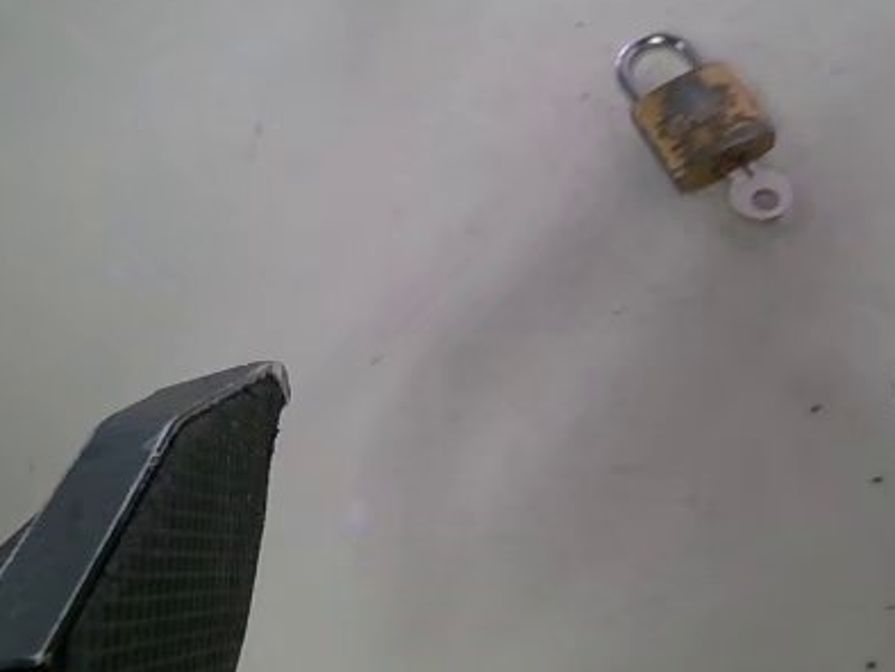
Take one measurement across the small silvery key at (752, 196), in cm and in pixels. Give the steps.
Real size ~ 1.2 cm
Edges: (732, 207), (787, 180)
Size in pixels = sqrt((787 - 732)**2 + (207 - 180)**2) = 61 px
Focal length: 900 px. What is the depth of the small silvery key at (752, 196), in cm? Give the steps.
Distance = focal length * real size / size in pixels = 900 * 1.2 / 61 = 17.7 cm
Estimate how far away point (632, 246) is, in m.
0.18
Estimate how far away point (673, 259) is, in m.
0.17
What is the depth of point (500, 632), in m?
0.14
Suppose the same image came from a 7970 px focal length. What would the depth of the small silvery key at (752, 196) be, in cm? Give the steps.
Distance = focal length * real size / size in pixels = 7970 * 1.2 / 61 = 156.8 cm
